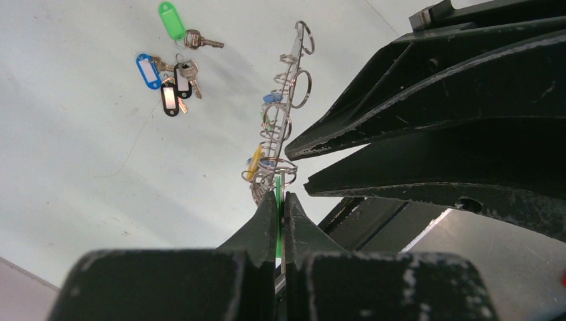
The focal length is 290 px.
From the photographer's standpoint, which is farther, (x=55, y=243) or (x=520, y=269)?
(x=520, y=269)

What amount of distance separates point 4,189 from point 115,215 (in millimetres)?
170

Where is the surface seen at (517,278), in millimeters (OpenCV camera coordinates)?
(422, 213, 516)

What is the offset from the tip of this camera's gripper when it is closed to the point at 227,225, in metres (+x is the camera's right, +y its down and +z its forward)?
(-0.094, 0.087, 0.326)

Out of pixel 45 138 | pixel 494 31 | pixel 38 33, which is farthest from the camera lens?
pixel 45 138

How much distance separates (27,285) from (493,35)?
0.72 m

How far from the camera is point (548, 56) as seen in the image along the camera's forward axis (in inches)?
2.74

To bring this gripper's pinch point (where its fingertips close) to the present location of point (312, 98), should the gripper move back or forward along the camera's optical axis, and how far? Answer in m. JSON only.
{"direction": "forward", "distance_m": 0.266}

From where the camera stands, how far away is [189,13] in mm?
378

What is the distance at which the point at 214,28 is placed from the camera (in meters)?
0.38

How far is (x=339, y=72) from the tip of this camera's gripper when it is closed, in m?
0.30

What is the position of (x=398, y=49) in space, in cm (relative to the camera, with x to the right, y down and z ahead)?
(5.4, -5.3, 13.6)

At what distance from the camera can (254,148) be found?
1.428ft

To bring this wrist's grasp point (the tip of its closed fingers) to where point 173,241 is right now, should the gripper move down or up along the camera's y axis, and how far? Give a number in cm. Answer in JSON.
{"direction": "down", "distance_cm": 11.6}

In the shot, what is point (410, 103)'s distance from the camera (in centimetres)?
10.5

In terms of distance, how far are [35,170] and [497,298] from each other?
82.3 cm

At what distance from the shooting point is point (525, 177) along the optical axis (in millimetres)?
97

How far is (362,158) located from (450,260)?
0.12 meters

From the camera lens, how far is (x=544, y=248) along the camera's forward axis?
498 millimetres

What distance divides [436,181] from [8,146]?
1.868 ft

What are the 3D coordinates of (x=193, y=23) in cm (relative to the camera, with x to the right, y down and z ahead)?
(-12.2, -18.4, 38.2)

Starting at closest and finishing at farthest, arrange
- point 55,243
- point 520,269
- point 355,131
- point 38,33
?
point 355,131 < point 38,33 < point 55,243 < point 520,269

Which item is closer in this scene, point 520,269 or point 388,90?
point 388,90

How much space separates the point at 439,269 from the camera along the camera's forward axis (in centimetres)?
3.3

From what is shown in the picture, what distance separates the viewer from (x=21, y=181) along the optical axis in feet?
1.46

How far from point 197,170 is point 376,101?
363 mm

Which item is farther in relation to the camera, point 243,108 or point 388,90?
point 243,108
